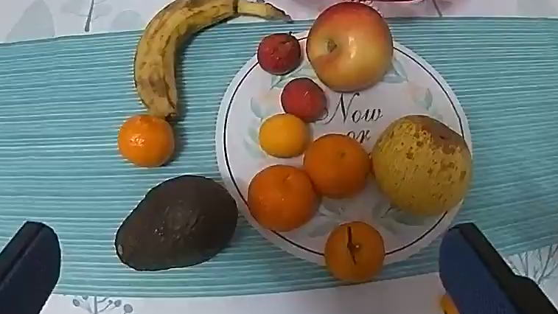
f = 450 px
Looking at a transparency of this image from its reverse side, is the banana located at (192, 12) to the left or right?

right

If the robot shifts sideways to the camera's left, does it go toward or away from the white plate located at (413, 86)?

away from

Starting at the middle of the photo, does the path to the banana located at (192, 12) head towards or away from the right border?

away from

